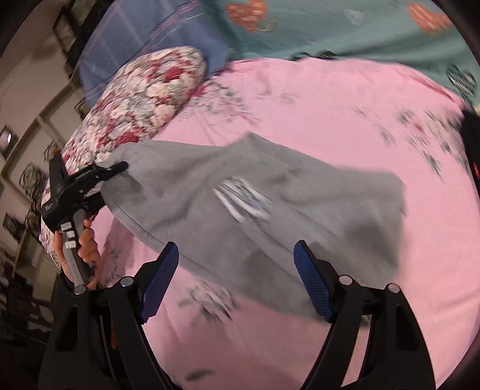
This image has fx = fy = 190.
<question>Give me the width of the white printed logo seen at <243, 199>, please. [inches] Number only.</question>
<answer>1.8</answer>
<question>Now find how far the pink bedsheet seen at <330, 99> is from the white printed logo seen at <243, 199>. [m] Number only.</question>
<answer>0.296</answer>
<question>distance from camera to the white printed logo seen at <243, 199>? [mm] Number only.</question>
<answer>245</answer>
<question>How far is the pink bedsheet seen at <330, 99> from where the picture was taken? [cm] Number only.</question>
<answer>32.2</answer>
